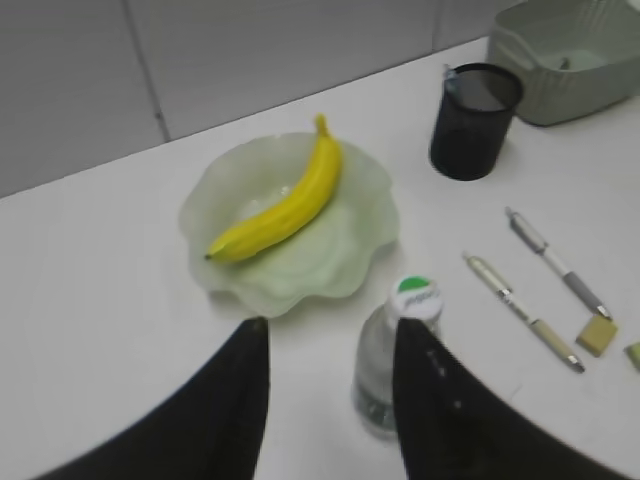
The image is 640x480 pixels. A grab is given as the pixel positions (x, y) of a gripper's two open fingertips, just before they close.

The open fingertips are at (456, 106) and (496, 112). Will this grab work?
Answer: No

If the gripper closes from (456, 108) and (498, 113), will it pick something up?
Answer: No

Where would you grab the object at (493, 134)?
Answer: [[434, 102], [519, 117]]

